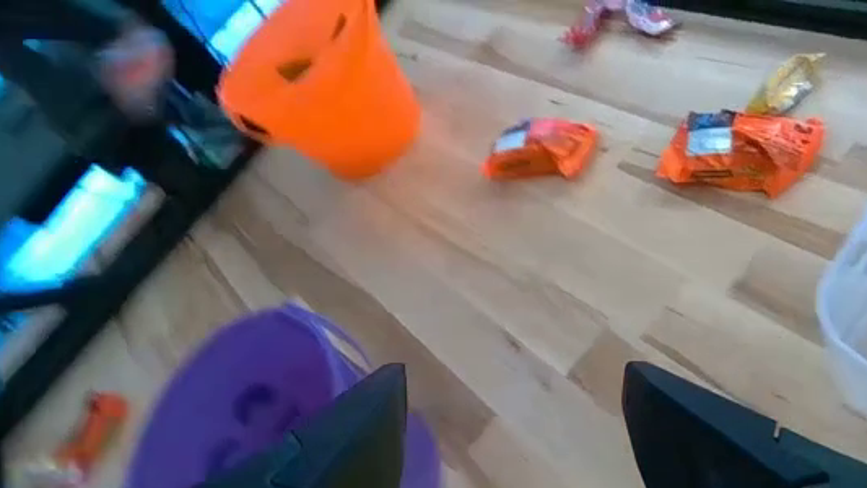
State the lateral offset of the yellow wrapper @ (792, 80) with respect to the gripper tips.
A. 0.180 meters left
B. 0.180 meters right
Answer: B. 0.180 meters right
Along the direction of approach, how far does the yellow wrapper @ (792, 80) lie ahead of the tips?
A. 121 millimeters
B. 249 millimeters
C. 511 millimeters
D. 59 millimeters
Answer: B. 249 millimeters
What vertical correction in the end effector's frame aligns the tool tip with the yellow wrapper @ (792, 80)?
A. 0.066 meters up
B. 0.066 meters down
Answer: A. 0.066 meters up
